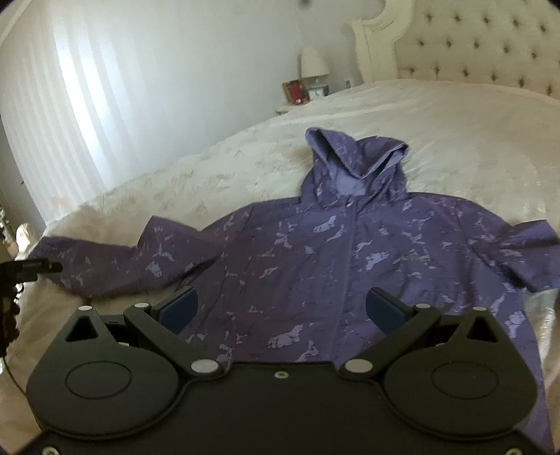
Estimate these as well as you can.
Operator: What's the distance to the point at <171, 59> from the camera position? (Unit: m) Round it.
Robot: 1.12
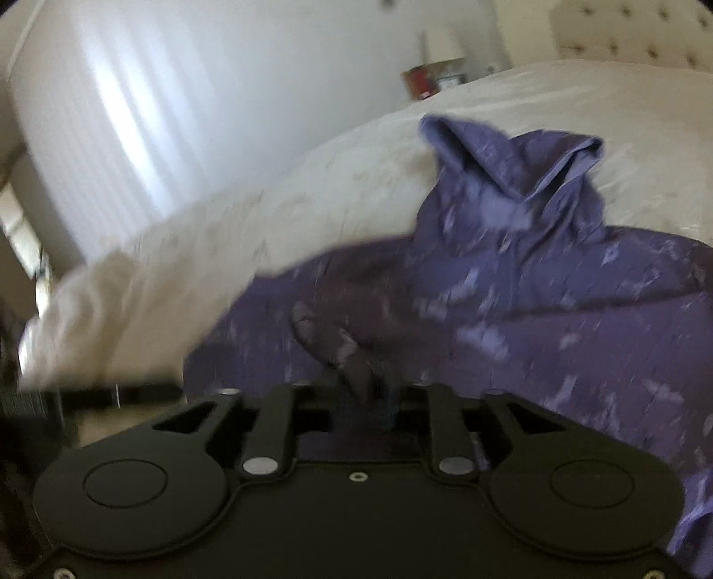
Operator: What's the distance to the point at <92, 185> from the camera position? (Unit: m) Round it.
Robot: 1.07
